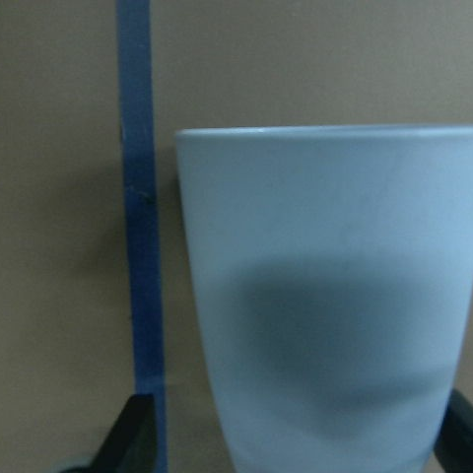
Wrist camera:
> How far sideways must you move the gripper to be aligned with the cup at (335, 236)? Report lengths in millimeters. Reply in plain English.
The side-to-side move that centers the gripper on the cup is 9 mm to the right.
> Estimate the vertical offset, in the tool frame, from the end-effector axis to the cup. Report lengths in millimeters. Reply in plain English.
Aligning the fingers with the cup, as seen in the wrist camera, takes a vertical move of 62 mm up.
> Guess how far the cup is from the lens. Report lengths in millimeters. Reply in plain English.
As far as I can tell, the cup is 123 mm from the camera.
